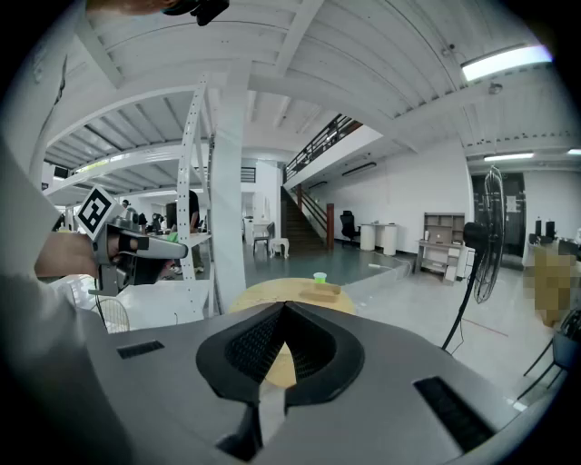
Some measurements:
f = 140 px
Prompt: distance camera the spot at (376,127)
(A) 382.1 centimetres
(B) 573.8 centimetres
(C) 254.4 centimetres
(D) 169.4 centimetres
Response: D

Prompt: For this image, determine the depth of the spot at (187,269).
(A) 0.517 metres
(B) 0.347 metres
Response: A

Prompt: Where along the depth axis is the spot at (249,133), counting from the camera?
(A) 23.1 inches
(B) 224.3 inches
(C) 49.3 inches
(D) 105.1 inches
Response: B

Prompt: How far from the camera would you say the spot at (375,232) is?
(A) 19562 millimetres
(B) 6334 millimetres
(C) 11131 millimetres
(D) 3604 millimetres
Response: D

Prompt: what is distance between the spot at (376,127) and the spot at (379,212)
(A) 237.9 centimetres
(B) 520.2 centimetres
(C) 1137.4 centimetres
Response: A

